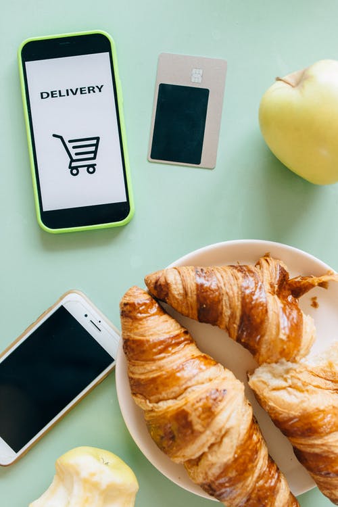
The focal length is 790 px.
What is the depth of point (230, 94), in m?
0.63
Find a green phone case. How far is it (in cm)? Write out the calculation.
Location: (121, 125)
Edge pixels: (66, 34), (88, 228)
Apparent size = sqrt((88 - 66)^2 + (228 - 34)^2) = 195 px
Physical size ≈ 15.4 cm
Distance = focal length * physical size / apparent size = 790 * 15.4 / 195 = 62.4 cm
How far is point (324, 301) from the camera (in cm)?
60.3
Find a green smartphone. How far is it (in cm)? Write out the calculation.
Location: (75, 132)
Edge pixels: (64, 34), (87, 229)
Apparent size = sqrt((87 - 64)^2 + (229 - 34)^2) = 196 px
Physical size ≈ 15.4 cm
Distance = focal length * physical size / apparent size = 790 * 15.4 / 196 = 62.1 cm
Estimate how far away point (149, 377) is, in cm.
55.2
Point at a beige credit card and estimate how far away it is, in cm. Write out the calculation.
Location: (187, 111)
Edge pixels: (182, 163), (192, 57)
Apparent size = sqrt((192 - 182)^2 + (163 - 57)^2) = 106 px
Physical size ≈ 8.5 cm
Distance = focal length * physical size / apparent size = 790 * 8.5 / 106 = 63.3 cm
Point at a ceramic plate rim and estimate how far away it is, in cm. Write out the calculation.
Location: (122, 361)
Edge pixels: (154, 466), (253, 239)
Apparent size = sqrt((253 - 154)^2 + (466 - 239)^2) = 248 px
Physical size ≈ 18.5 cm
Distance = focal length * physical size / apparent size = 790 * 18.5 / 248 = 58.9 cm
